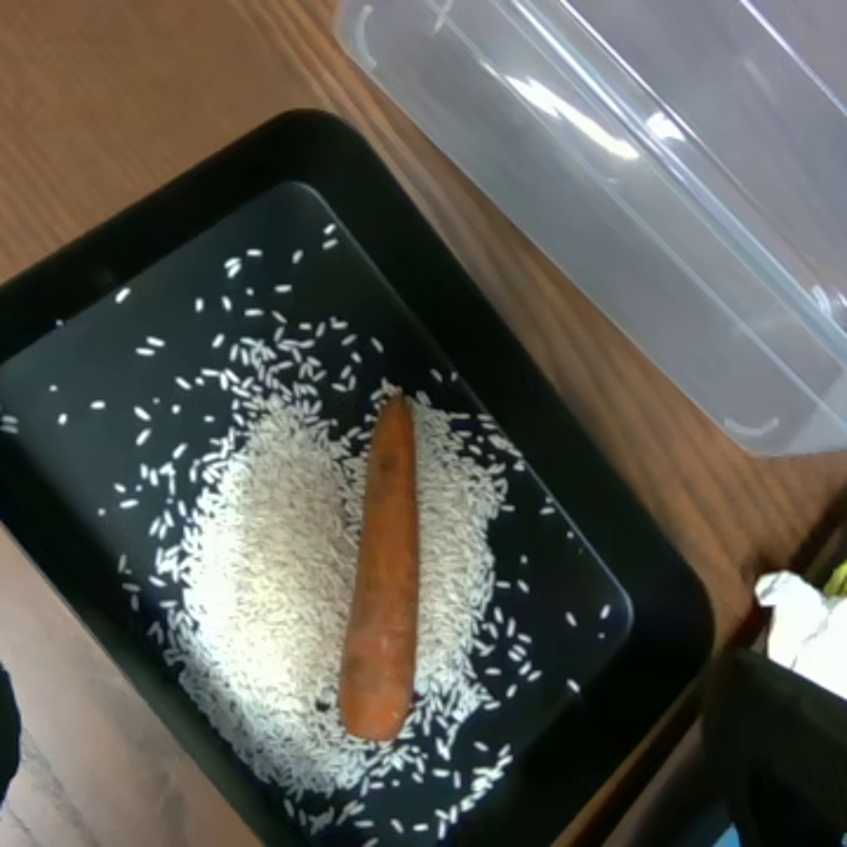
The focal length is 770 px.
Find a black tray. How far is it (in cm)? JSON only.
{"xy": [31, 354], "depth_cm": 28.4}
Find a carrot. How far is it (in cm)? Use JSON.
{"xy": [377, 678], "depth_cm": 27.2}
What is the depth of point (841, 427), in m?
0.305
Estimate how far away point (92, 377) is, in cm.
28.9
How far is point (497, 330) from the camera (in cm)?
30.2
